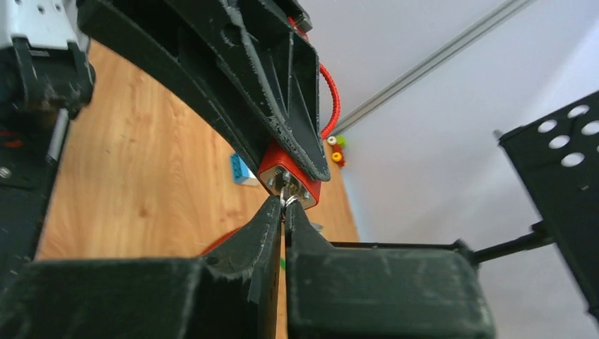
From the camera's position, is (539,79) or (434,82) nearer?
(539,79)

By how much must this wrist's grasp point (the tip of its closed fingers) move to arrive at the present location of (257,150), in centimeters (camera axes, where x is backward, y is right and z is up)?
(-0.5, -1.4, 2.7)

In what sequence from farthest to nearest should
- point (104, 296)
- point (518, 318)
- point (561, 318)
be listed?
point (518, 318) → point (561, 318) → point (104, 296)

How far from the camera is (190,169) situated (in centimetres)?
56.6

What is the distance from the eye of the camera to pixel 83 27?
121 mm

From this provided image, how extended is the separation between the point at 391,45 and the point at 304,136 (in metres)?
0.749

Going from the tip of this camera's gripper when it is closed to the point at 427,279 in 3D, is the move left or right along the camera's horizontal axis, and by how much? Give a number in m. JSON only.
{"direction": "right", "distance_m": 0.020}

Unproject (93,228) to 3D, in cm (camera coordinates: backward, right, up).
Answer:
(-40.7, -27.5, -8.2)

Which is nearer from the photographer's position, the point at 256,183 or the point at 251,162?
the point at 251,162

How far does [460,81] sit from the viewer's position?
78.8 cm

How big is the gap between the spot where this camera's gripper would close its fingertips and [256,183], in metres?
0.516

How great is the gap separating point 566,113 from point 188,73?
60.8 centimetres

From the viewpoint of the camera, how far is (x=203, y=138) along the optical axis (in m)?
0.627

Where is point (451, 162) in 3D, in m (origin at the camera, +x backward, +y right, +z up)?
(-0.755, 0.389, 0.012)

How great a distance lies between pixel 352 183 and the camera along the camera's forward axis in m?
0.953

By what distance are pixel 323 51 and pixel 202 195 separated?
474mm

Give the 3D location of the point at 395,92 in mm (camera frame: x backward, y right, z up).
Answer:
(-917, 300, 227)

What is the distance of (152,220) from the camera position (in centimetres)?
47.0

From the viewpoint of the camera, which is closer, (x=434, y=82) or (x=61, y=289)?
(x=61, y=289)

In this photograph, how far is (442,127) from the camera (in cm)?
79.5

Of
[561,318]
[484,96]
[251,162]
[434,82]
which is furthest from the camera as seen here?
[434,82]

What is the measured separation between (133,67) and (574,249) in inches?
29.80

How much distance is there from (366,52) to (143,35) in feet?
2.484

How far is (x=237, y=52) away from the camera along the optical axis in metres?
0.127

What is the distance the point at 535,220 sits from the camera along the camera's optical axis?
0.609m

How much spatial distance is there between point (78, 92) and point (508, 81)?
842 millimetres

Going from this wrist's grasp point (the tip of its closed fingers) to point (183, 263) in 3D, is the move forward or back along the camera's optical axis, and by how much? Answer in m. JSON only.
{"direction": "back", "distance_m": 0.116}
